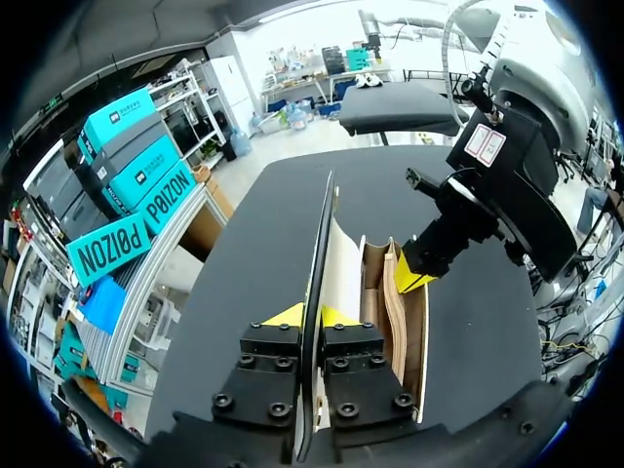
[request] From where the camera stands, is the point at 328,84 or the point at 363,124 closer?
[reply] the point at 363,124
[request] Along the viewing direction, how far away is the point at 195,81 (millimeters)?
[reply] ~2433 millimeters
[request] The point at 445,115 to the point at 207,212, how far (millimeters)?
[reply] ~1310 millimeters
